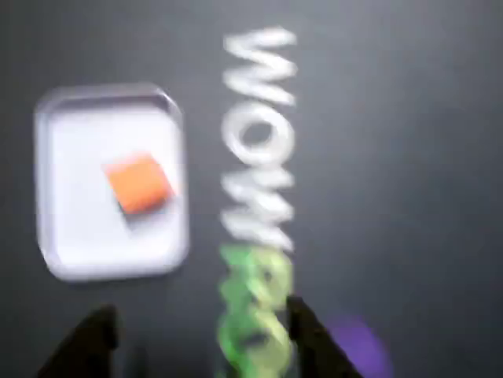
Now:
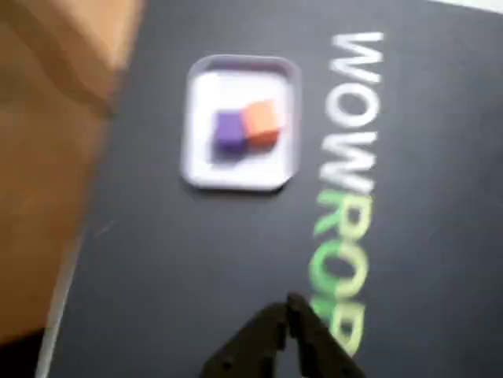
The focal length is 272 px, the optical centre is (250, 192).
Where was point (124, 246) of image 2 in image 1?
out of view
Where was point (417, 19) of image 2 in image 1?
out of view
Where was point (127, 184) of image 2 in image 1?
out of view
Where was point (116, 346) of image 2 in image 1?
out of view
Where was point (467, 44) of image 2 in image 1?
out of view
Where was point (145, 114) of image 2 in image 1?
out of view
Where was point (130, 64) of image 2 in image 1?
out of view
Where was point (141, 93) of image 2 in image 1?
out of view
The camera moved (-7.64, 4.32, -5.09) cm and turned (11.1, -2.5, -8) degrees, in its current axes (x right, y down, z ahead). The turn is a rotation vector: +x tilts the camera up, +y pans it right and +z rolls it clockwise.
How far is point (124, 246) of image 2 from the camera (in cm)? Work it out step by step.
Match in image 1: out of view, so can't triangulate
Estimated depth: about 21.4 cm
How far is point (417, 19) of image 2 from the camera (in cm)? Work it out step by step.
Match in image 1: out of view, so can't triangulate
Estimated depth: about 27.2 cm
